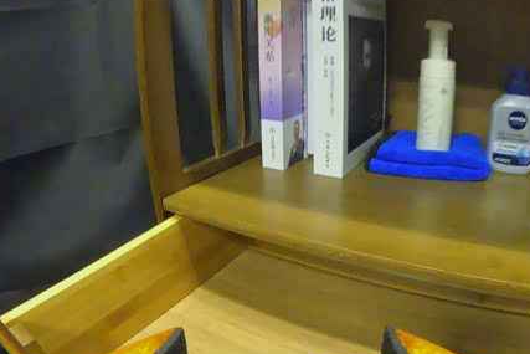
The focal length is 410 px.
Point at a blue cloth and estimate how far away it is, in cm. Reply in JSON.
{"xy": [456, 164], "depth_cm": 41.8}
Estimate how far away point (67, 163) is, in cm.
84.6
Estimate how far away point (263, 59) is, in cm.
43.0
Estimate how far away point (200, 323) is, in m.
0.360
